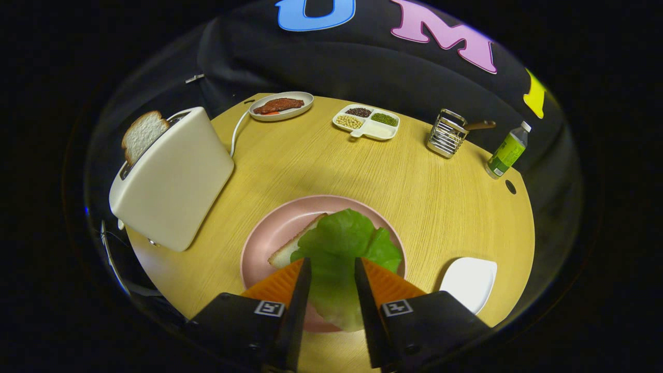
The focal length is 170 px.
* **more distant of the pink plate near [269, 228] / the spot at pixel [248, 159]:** the spot at pixel [248, 159]
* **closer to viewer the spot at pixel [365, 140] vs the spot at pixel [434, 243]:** the spot at pixel [434, 243]
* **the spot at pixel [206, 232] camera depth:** 8.5 inches
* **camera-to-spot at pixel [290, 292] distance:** 3.3 inches
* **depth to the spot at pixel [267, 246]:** 7.9 inches
